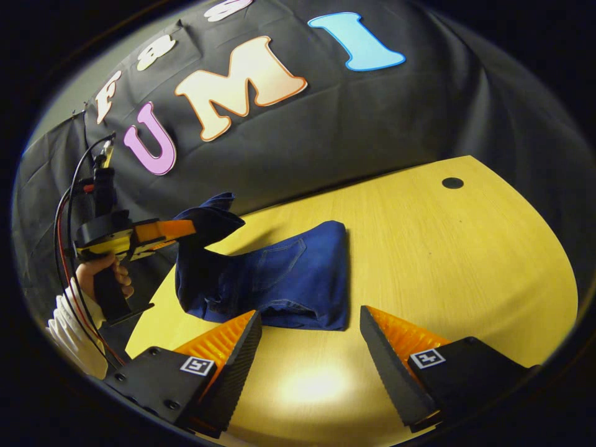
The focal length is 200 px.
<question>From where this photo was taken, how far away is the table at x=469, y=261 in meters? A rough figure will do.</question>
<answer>0.22</answer>
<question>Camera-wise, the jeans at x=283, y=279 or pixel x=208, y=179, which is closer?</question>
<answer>jeans at x=283, y=279</answer>
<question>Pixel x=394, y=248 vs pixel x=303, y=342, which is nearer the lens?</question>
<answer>pixel x=303, y=342</answer>
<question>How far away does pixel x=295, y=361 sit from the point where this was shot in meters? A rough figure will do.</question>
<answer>0.22</answer>
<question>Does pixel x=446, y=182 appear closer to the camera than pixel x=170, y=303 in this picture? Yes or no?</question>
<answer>yes</answer>
